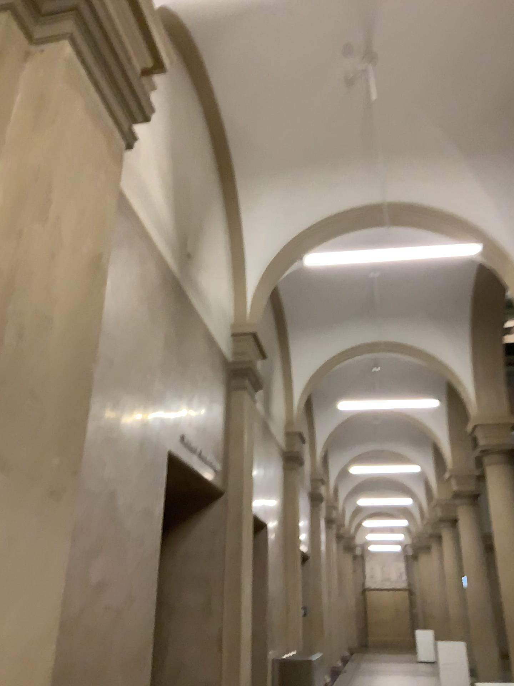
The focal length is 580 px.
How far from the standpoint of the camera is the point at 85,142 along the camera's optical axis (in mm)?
2646

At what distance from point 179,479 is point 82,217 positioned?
2.74m

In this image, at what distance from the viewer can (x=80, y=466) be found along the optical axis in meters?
2.84

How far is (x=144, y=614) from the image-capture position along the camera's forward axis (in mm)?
3883

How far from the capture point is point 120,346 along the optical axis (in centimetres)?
372

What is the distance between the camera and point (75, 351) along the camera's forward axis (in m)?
2.40

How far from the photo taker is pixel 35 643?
1982mm

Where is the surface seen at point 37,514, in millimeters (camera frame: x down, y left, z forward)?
(617, 786, 2053)

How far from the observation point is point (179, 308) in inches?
195

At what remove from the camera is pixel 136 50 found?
3238 millimetres

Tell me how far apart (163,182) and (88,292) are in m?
2.39

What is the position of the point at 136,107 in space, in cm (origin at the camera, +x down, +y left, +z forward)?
(-128, 67, 316)

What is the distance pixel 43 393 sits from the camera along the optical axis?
214 centimetres

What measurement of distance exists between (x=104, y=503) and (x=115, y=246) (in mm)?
1635

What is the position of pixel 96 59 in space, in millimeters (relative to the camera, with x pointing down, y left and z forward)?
(-1368, 784, 2795)

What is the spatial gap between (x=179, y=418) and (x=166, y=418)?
0.84 feet
